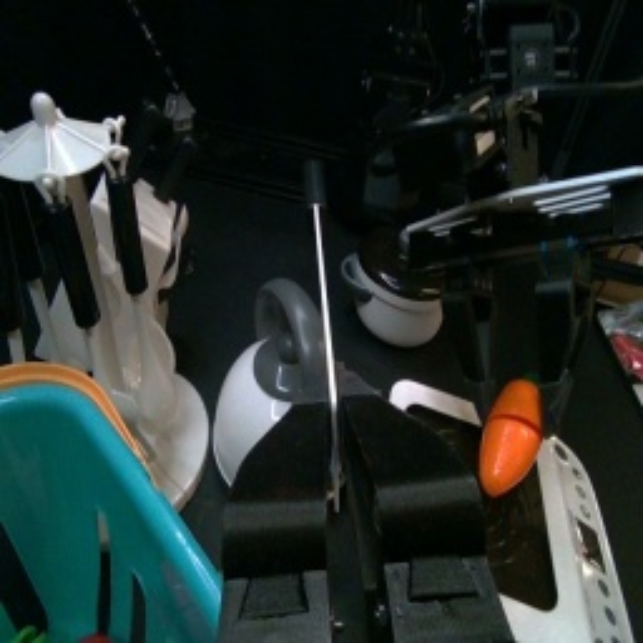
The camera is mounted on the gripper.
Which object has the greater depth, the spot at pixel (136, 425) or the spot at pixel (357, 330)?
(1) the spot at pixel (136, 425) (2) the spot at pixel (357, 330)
2
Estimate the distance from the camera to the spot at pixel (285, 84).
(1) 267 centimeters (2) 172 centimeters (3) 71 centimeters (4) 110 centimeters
3
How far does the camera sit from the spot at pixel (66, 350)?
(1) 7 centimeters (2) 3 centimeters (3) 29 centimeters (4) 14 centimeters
3
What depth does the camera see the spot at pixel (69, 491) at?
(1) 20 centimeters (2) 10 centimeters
1
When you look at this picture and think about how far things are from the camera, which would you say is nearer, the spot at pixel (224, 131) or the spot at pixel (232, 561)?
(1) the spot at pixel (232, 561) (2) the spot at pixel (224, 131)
1
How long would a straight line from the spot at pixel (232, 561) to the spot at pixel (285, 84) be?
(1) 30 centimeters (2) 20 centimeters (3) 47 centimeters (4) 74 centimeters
4
